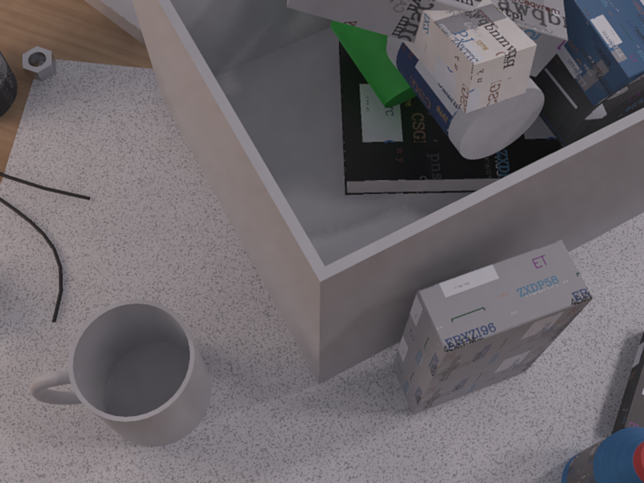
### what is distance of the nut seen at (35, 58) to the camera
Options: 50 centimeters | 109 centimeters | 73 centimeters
73 centimeters

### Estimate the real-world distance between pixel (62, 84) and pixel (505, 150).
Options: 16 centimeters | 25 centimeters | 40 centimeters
40 centimeters

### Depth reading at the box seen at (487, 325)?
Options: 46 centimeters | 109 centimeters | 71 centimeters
46 centimeters

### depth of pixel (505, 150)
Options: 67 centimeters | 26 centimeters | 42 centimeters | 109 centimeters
67 centimeters

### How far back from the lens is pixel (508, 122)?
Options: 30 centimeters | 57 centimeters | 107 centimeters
57 centimeters

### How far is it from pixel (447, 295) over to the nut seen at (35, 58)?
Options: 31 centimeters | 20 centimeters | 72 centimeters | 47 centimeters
47 centimeters

